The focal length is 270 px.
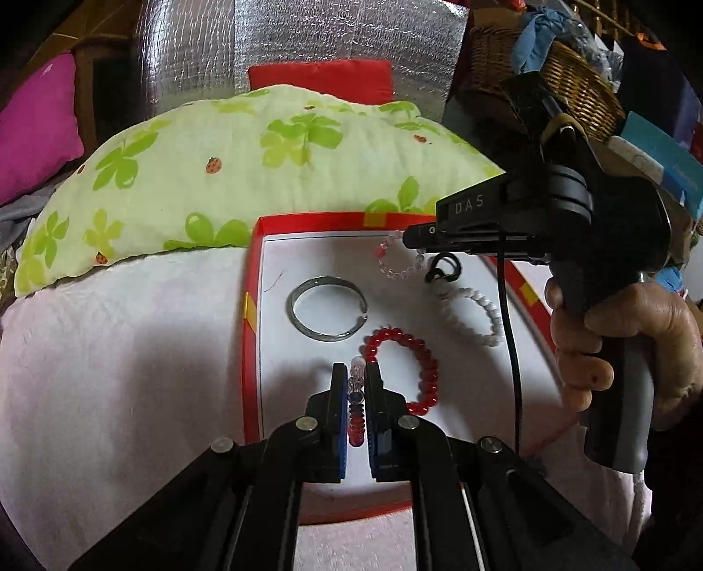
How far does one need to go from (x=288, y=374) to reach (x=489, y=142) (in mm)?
1095

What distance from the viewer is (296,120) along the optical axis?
282 mm

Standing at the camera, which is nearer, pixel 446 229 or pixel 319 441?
pixel 319 441

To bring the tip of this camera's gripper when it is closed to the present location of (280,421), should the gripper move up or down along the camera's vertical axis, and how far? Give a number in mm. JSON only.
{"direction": "down", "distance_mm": 39}

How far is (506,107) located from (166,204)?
795 mm

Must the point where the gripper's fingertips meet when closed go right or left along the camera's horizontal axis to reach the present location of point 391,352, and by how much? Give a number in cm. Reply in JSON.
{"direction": "right", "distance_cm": 3.0}

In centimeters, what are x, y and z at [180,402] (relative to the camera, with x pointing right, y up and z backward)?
(-11.8, -7.0, -15.0)

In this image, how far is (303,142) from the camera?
26.5 cm

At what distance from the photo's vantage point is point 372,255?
273 millimetres

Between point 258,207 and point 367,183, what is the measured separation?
0.123m

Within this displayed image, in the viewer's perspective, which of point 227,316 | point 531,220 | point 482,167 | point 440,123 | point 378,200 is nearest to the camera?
point 531,220

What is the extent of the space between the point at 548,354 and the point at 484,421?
115mm

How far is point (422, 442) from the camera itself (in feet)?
0.213

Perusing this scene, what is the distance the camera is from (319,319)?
0.210 m

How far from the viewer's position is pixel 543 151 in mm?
88

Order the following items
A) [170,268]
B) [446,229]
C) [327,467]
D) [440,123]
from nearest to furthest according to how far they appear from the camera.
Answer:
1. [327,467]
2. [446,229]
3. [170,268]
4. [440,123]

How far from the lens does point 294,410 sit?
0.521 ft

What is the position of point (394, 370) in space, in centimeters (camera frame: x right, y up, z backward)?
(3.1, -4.9, -18.6)

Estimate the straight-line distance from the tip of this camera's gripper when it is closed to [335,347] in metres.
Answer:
0.065

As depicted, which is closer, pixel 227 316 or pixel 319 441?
pixel 319 441

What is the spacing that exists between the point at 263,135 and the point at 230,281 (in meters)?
0.171

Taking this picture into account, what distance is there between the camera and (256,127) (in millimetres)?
254

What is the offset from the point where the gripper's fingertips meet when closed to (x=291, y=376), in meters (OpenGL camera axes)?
(-0.040, -0.016, -0.044)

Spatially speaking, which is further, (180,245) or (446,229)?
(180,245)

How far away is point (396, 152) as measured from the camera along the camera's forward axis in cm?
28.9

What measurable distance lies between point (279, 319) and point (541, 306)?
0.249 m

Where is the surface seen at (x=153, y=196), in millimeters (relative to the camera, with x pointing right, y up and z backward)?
(-207, 110, -211)
